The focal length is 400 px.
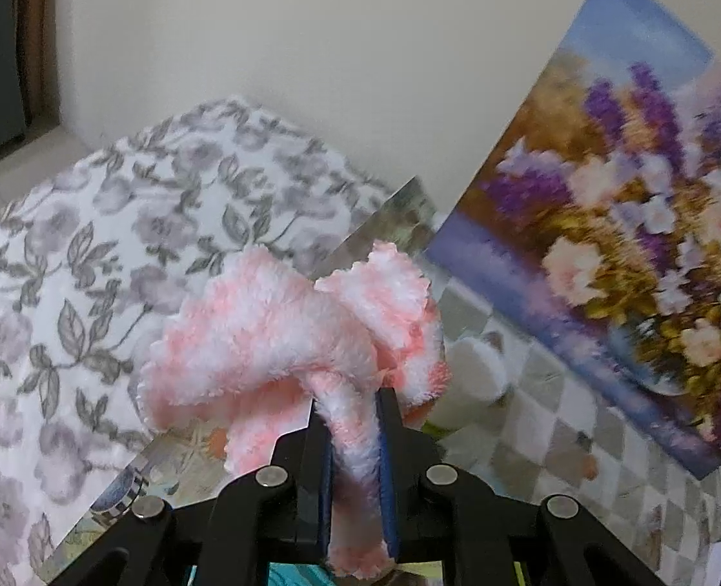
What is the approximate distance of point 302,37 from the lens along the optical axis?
46.4cm

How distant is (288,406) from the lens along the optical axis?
0.117m

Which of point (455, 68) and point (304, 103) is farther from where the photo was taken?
point (304, 103)

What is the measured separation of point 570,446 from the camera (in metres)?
0.366

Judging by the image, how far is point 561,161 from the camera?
0.345 meters

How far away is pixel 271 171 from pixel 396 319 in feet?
1.297

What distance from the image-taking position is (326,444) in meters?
0.087

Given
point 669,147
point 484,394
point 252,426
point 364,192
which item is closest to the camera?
point 252,426

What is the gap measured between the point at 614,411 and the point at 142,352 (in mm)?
536

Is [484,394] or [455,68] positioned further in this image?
[455,68]

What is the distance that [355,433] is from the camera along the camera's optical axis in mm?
97

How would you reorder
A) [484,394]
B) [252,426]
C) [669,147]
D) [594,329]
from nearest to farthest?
[252,426] → [484,394] → [669,147] → [594,329]

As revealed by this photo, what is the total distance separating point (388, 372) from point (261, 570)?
69 millimetres

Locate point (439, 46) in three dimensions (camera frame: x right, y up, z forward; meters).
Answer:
(0.095, 0.291, 0.396)

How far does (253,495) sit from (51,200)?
43.3 centimetres

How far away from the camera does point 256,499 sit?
6.5 centimetres

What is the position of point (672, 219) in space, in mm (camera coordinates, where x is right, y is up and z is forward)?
(325, 77, 311)

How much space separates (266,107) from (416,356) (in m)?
0.564

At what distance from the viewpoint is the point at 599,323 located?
1.302ft

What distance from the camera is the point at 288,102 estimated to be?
0.536 meters

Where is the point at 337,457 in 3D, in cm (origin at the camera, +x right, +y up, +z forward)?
(-0.6, -4.2, 9.5)

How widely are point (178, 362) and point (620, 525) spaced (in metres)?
0.481

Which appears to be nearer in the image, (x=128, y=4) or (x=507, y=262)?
(x=507, y=262)
